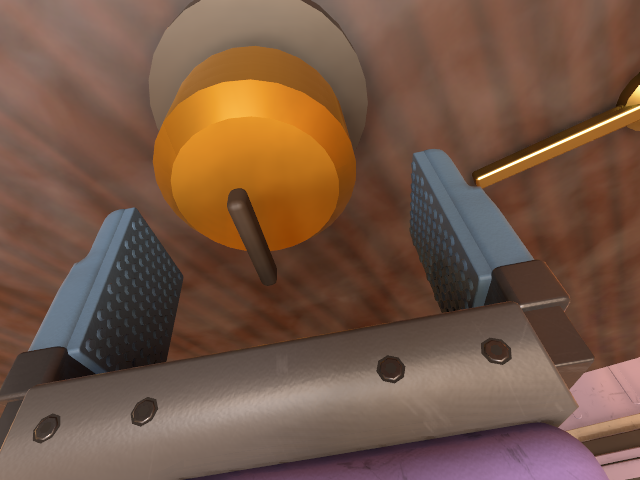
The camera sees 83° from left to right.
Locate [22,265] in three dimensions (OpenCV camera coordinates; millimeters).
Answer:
(-187, 16, 227)

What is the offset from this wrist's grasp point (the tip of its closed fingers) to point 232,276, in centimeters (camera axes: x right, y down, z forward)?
(-4.8, 3.2, 12.1)

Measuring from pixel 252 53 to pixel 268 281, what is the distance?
0.074m

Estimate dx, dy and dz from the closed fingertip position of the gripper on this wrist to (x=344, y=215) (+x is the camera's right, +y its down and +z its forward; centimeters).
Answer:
(2.8, -0.8, 9.1)

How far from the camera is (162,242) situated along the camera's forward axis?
224mm

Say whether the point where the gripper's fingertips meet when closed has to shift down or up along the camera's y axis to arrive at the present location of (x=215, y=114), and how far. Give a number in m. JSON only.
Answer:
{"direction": "up", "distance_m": 0.028}

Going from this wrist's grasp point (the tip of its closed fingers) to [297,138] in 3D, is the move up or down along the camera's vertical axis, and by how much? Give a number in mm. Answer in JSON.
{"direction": "up", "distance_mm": 23}

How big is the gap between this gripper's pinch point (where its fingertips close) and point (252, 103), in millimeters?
44

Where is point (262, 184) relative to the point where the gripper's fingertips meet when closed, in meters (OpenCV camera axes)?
(-0.006, -0.011, -0.014)

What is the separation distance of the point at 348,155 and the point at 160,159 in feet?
0.195

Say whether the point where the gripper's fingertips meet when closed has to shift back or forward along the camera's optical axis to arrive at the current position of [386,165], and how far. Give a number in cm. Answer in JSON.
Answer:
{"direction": "forward", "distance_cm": 6.8}

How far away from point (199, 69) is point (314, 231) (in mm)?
67

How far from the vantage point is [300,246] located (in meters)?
0.237

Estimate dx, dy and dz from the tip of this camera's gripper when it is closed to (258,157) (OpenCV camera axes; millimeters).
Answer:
(-6, -18, -21)

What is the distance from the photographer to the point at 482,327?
2.50 inches

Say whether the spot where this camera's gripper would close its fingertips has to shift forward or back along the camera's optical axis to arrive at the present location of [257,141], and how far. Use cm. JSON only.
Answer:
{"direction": "back", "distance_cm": 2.5}

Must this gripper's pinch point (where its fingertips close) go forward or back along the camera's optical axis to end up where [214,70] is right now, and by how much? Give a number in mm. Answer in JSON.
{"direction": "back", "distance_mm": 20}

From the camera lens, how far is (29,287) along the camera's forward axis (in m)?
0.242

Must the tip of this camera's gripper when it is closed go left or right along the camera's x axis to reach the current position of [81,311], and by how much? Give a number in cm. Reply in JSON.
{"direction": "left", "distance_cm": 4.7}

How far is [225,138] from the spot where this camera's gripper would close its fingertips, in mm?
38
